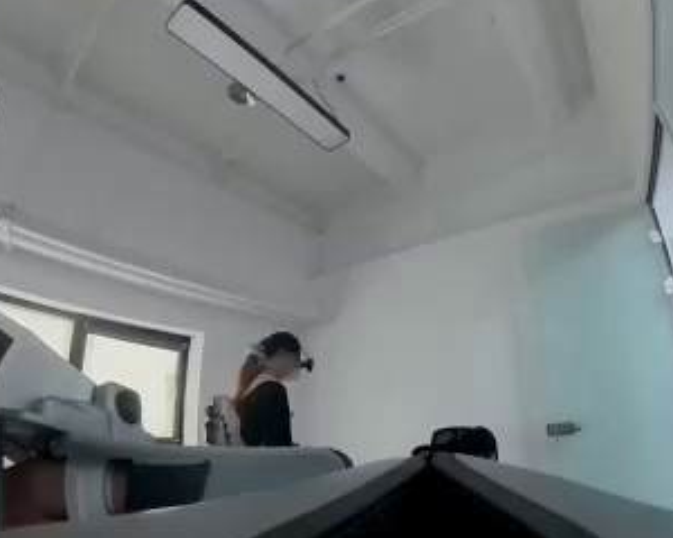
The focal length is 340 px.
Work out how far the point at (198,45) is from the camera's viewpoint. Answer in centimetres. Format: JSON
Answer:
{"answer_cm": 158.3}
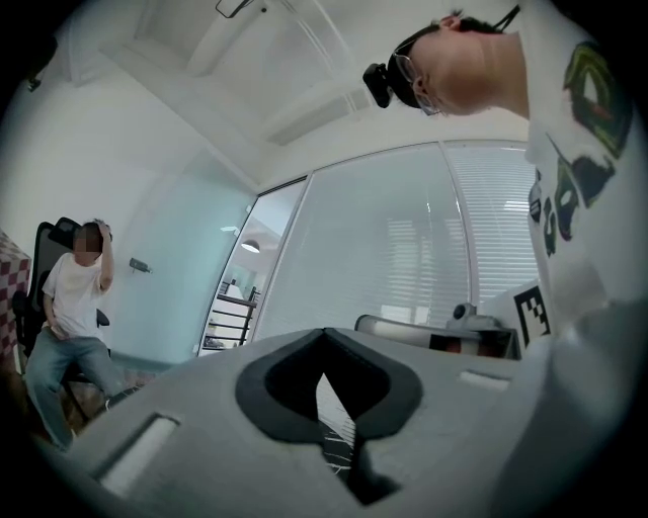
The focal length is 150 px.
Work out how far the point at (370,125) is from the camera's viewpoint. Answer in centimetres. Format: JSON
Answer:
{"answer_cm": 126.4}
